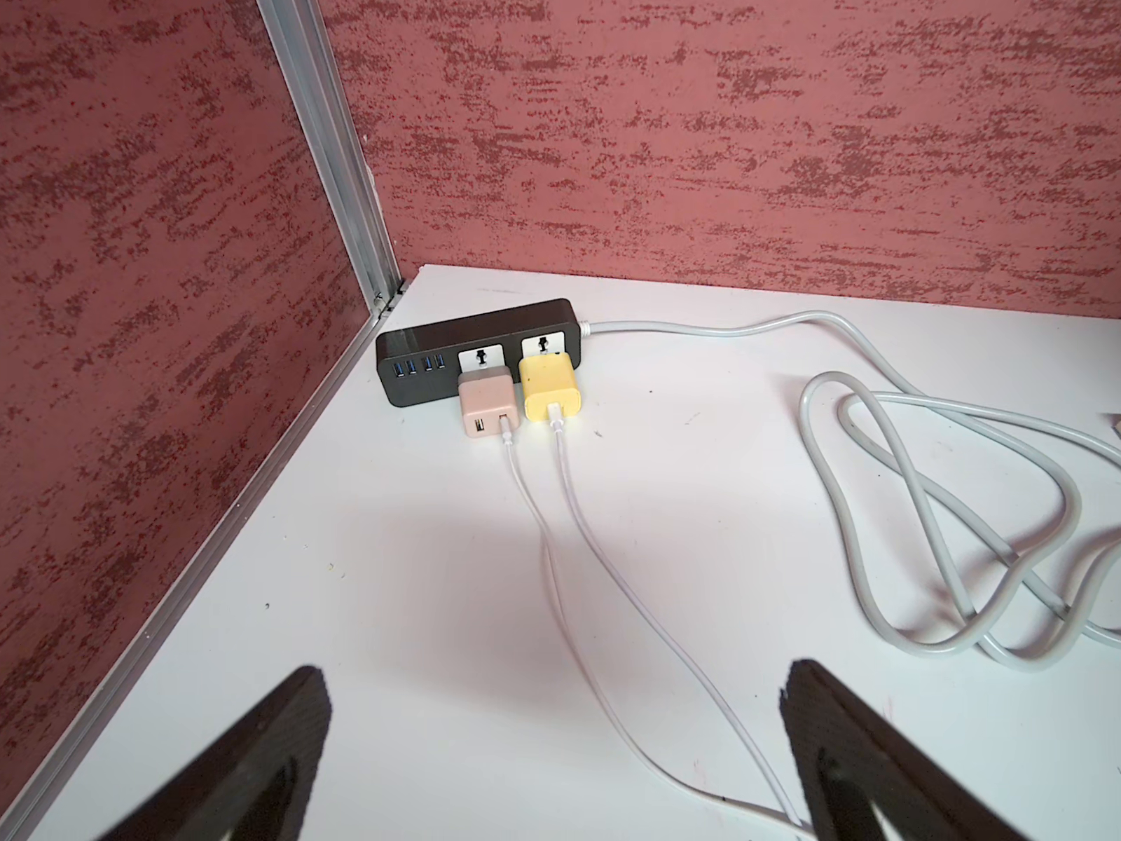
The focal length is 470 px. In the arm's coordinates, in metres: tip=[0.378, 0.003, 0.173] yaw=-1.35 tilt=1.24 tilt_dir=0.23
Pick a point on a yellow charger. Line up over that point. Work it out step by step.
Yellow charger: at (549, 389)
Going straight down, the gripper lands at: (565, 808)
Offset right in the picture ~ -0.008 m
Offset up in the picture ~ 0.226 m
Picture right, in the arm's axes = (cos(yaw), sin(yaw)) = (cos(-1.35), sin(-1.35)) = (0.219, -0.976)
Picture up, in the arm's axes = (-sin(yaw), cos(yaw)) = (0.976, 0.219)
Move = offset right * picture right + offset up * picture up = -0.008 * (0.219, -0.976) + 0.226 * (0.976, 0.219) = (0.219, 0.057) m
Goal = tip + move = (0.378, 0.003) + (0.219, 0.057) = (0.597, 0.060) m
Distance to move = sqrt(0.219**2 + 0.057**2) = 0.226 m
Already lined up (within 0.02 m)? 0.226 >= 0.02, so no
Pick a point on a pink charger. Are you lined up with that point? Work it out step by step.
Pink charger: at (487, 404)
Going straight down, the gripper lands at: (565, 808)
Offset right in the picture ~ -0.052 m
Offset up in the picture ~ 0.215 m
Picture right, in the arm's axes = (cos(yaw), sin(yaw)) = (cos(-1.35), sin(-1.35)) = (0.219, -0.976)
Picture up, in the arm's axes = (-sin(yaw), cos(yaw)) = (0.976, 0.219)
Move = offset right * picture right + offset up * picture up = -0.052 * (0.219, -0.976) + 0.215 * (0.976, 0.219) = (0.198, 0.098) m
Goal = tip + move = (0.378, 0.003) + (0.198, 0.098) = (0.576, 0.101) m
Distance to move = sqrt(0.198**2 + 0.098**2) = 0.221 m
Lined up (within 0.02 m)? 0.221 >= 0.02, so no
